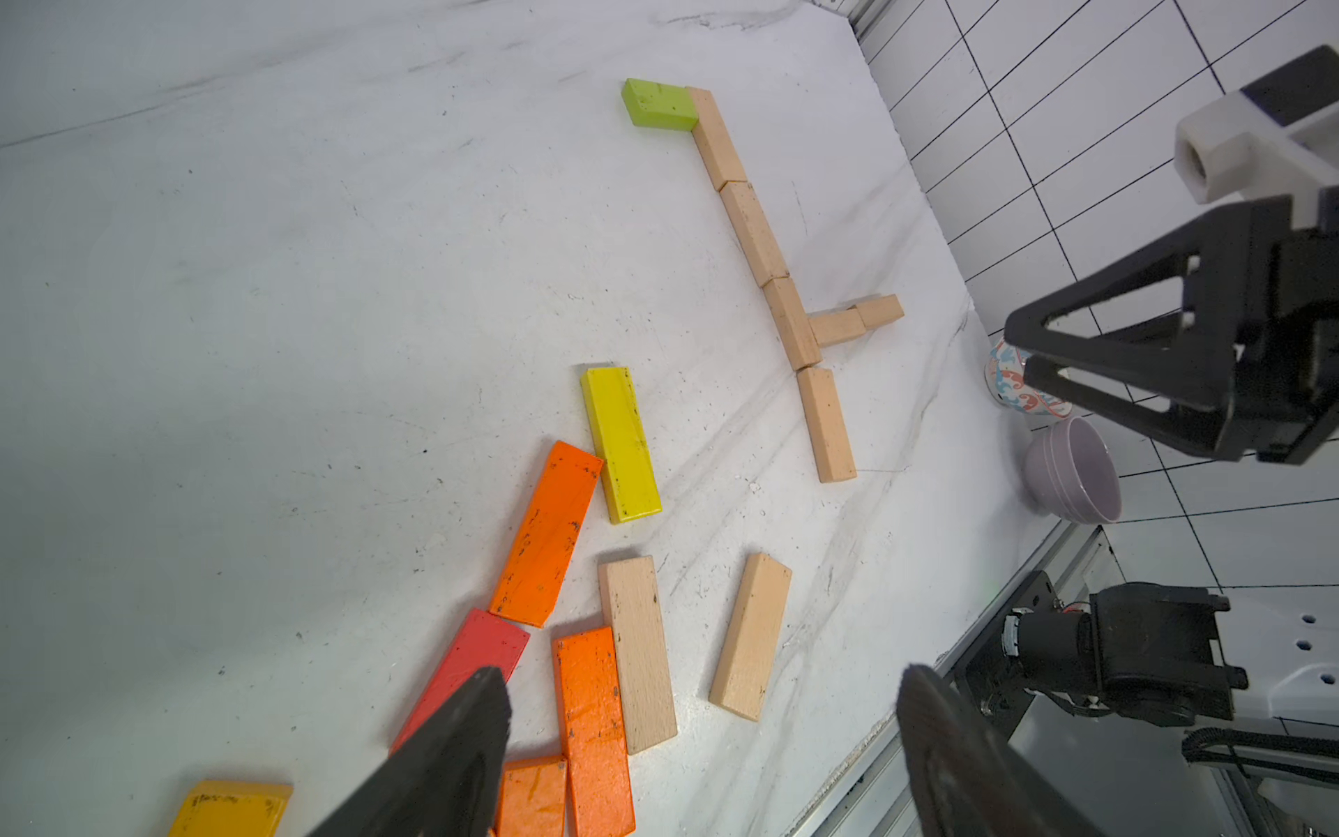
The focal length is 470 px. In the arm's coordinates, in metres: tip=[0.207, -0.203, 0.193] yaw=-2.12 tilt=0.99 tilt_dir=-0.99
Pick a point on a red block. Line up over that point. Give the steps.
Red block: at (490, 640)
Where the gripper would land: (502, 651)
Offset right in the picture: about -0.009 m
Offset up in the picture: about 0.005 m
Picture right, in the arm's axes = (cos(yaw), sin(yaw)) = (cos(-2.12), sin(-2.12)) = (-0.522, -0.853)
Picture up, in the arm's axes = (-sin(yaw), cos(yaw)) = (0.853, -0.522)
Move = offset right * picture right + offset up * picture up = -0.009 * (-0.522, -0.853) + 0.005 * (0.853, -0.522) = (0.009, 0.005) m
Target = tip + move = (0.207, -0.203) + (0.009, 0.005) = (0.216, -0.198) m
Length of the move = sqrt(0.009^2 + 0.005^2) = 0.010 m
Lined up already (within 0.02 m)? 0.010 < 0.02, so yes
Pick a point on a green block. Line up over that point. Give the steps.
Green block: at (662, 106)
Where the gripper would land: (502, 651)
Offset right in the picture: about 0.065 m
Offset up in the picture: about 0.381 m
Picture right, in the arm's axes = (cos(yaw), sin(yaw)) = (cos(-2.12), sin(-2.12)) = (-0.522, -0.853)
Picture up, in the arm's axes = (-sin(yaw), cos(yaw)) = (0.853, -0.522)
Move = offset right * picture right + offset up * picture up = 0.065 * (-0.522, -0.853) + 0.381 * (0.853, -0.522) = (0.291, -0.254) m
Target = tip + move = (0.207, -0.203) + (0.291, -0.254) = (0.498, -0.457) m
Length of the move = sqrt(0.291^2 + (-0.254)^2) = 0.386 m
Lined up already (within 0.02 m)? 0.386 >= 0.02, so no
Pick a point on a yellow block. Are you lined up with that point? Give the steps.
Yellow block: at (607, 385)
Where the gripper would land: (502, 651)
Offset right in the picture: about 0.038 m
Offset up in the picture: about 0.138 m
Picture right, in the arm's axes = (cos(yaw), sin(yaw)) = (cos(-2.12), sin(-2.12)) = (-0.522, -0.853)
Picture up, in the arm's axes = (-sin(yaw), cos(yaw)) = (0.853, -0.522)
Move = offset right * picture right + offset up * picture up = 0.038 * (-0.522, -0.853) + 0.138 * (0.853, -0.522) = (0.098, -0.104) m
Target = tip + move = (0.207, -0.203) + (0.098, -0.104) = (0.305, -0.307) m
Length of the move = sqrt(0.098^2 + (-0.104)^2) = 0.143 m
Lined up (within 0.02 m)? 0.143 >= 0.02, so no
